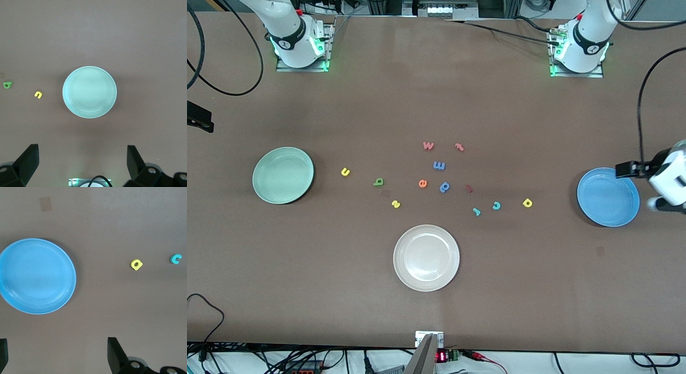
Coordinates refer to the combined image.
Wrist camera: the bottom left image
Q: Q: lateral offset of the blue plate at (35, 276) from the end effector's fingertips. (in cm)
A: That's 7.5 cm to the left.
Q: In the image seen by the wrist camera, must the arm shift upward or downward to aim at the blue plate at (35, 276)?
A: Nudge it up.
Q: Quick check: fingertips to the blue plate at (35, 276), along the approach axis, how far in cm?
A: It's 27.2 cm.
